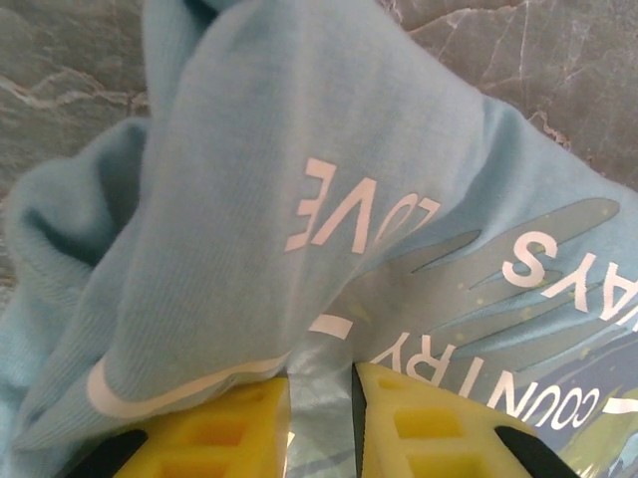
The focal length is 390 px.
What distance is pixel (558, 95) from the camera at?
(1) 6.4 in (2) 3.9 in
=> (2)
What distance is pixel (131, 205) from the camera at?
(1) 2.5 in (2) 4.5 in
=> (1)
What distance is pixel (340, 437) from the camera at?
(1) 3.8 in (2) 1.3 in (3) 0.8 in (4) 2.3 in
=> (1)
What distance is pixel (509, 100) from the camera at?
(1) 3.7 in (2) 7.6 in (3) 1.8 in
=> (1)
